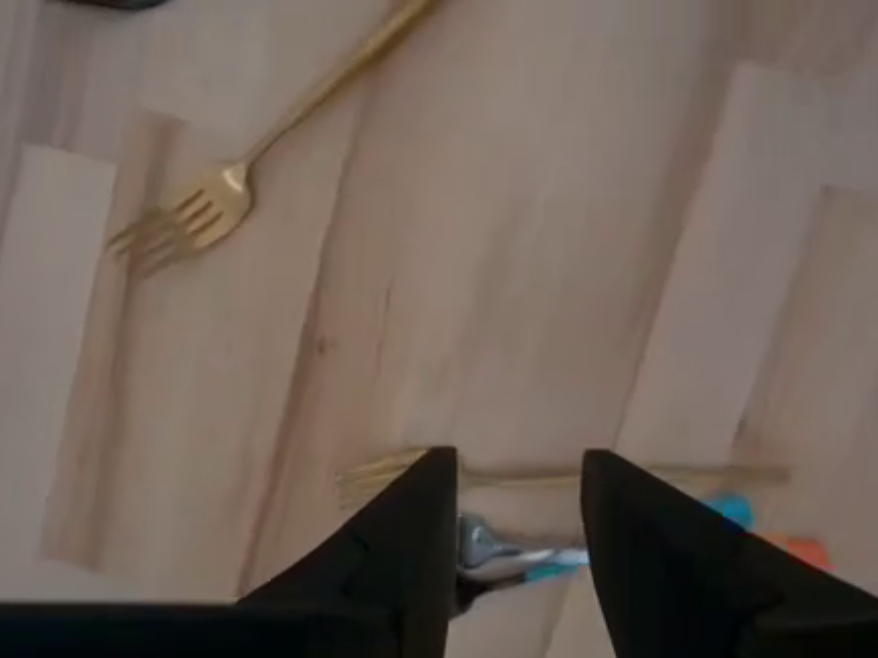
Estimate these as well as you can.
Prompt: is it lined up with the gold fork at 566,475 within 4 cm or not
Response: No.

Prompt: is it lined up with the blue-handled utensil at 515,554 within 5 cm or not
Response: No.

Prompt: Would the gripper still be short of the gold fork at 566,475 after advancing 20 cm in the direction it points?
Response: No.

Prompt: Say the depth of the blue-handled utensil at 515,554. A rough figure will do.
Response: 27 cm.

